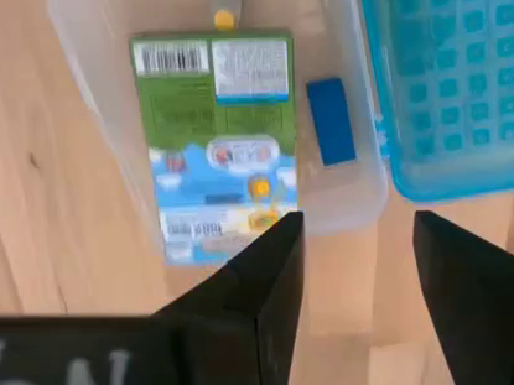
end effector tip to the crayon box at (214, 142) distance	10.4 cm
